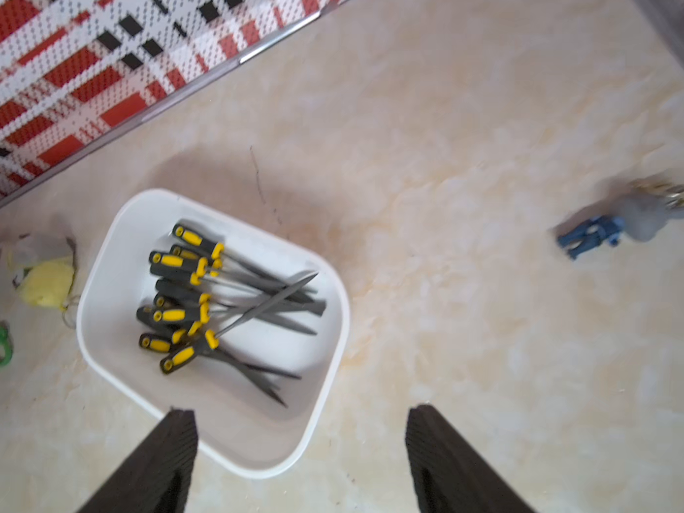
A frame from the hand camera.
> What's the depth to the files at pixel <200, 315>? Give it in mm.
318 mm.
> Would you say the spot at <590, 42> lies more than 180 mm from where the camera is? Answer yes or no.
Yes.
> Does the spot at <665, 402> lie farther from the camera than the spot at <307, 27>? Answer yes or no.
No.
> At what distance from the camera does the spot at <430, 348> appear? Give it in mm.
299 mm.
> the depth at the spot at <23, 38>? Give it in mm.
284 mm.
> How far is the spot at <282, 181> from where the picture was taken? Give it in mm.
344 mm.
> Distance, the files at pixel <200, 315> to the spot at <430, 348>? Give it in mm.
218 mm.
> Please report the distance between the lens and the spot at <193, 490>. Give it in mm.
310 mm.
